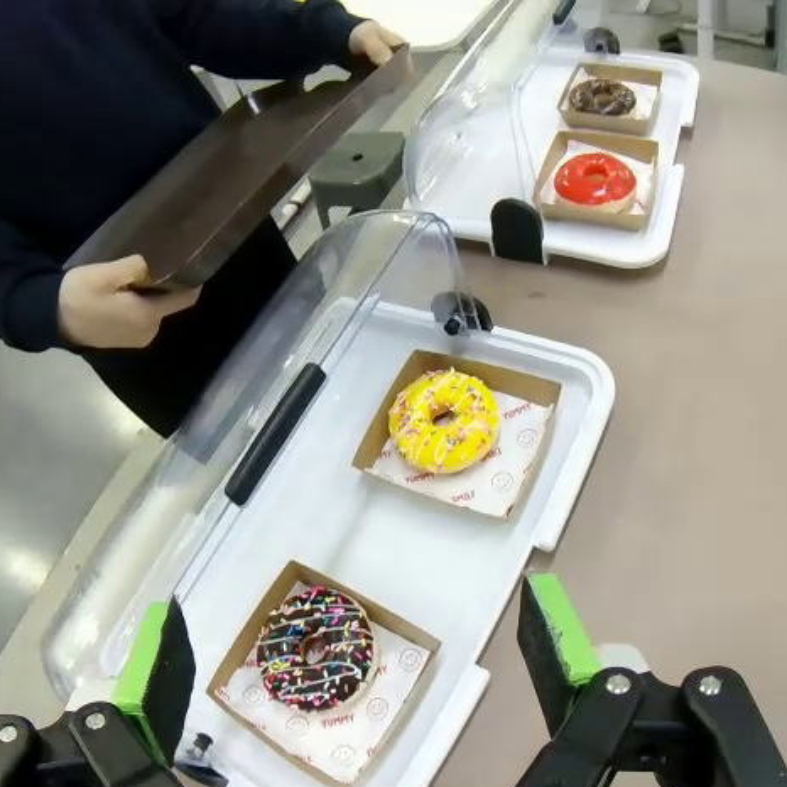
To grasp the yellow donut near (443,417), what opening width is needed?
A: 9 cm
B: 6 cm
A: 9 cm
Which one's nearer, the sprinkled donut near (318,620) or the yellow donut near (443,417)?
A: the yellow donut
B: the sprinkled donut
B: the sprinkled donut
